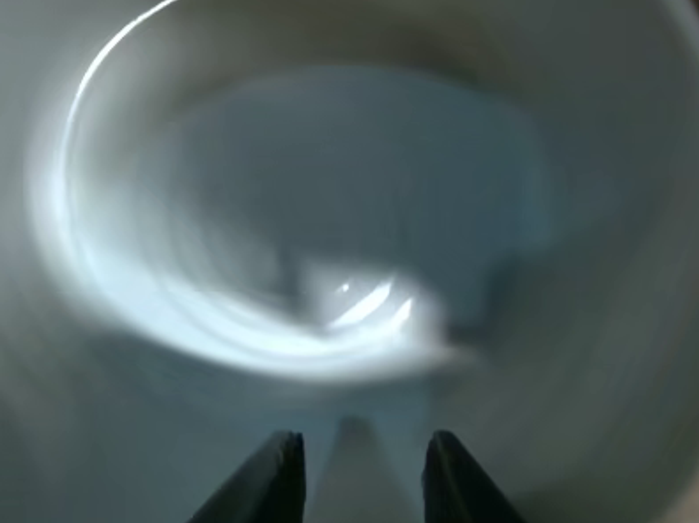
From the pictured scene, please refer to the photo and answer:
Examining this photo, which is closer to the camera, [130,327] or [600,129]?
[600,129]

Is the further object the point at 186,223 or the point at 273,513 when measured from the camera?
the point at 186,223

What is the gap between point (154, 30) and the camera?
0.306 feet

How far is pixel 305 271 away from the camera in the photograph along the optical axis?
107 mm

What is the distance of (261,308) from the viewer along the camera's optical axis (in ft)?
0.361

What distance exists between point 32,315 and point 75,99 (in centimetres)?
3.9

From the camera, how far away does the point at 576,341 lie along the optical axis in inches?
4.05

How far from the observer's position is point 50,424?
9.7 centimetres

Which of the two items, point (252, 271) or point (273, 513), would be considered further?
point (252, 271)

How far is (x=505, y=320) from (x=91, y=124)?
0.080m

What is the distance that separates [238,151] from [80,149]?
0.027 metres

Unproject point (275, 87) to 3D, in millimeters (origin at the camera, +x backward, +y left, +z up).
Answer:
(-98, 13, 30)

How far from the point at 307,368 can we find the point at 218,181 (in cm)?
4.0

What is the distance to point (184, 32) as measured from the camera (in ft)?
0.311

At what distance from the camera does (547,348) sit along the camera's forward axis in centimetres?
10.4

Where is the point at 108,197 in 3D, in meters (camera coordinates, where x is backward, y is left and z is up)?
(-0.104, 0.043, 0.012)

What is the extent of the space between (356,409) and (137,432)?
4.0cm

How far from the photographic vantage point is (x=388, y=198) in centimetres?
10.3

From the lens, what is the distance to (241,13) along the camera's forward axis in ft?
0.309

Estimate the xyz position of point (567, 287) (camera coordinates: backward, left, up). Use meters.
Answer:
(-0.101, -0.038, -0.005)
